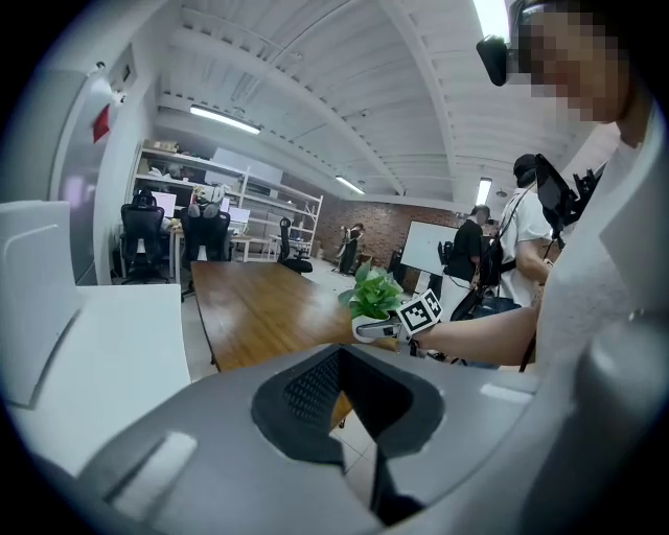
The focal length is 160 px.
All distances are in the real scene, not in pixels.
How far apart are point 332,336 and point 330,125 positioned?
298.3cm

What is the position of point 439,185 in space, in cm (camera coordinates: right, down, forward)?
(245.8, -198.7, 326.7)

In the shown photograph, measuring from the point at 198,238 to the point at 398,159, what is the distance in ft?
11.904

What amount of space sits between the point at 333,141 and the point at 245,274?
3.270 meters

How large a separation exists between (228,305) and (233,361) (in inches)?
9.74

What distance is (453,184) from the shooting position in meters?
2.631

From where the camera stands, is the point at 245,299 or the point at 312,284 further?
the point at 312,284

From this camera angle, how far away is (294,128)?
7.957ft

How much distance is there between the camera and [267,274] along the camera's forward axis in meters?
0.865

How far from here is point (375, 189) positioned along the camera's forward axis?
4.707m

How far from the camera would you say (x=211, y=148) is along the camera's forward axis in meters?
2.614

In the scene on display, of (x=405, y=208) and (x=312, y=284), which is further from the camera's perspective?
(x=405, y=208)

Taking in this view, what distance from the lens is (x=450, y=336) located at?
0.275m

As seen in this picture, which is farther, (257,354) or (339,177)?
(339,177)

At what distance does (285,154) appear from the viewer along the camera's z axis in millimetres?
3271

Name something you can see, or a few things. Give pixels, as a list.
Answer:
- plant [375, 292]

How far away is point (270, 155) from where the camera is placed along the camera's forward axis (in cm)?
306.0

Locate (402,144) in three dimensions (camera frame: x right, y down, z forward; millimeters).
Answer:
(1134, -2167, 2305)
